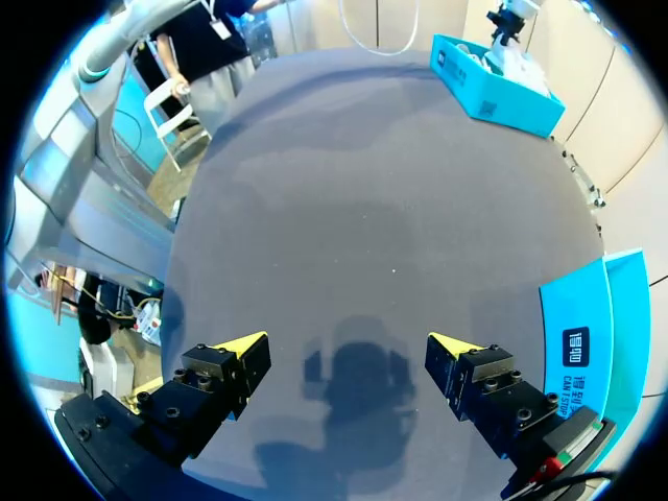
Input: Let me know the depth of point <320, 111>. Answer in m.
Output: 0.415 m.
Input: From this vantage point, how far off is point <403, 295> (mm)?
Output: Close to 272 mm.
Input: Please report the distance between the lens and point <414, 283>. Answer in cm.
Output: Roughly 27.6 cm from the viewpoint.
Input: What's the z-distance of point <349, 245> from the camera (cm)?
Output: It's 29.9 cm away.
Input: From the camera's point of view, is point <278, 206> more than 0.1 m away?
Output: Yes
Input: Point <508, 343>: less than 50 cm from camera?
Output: Yes
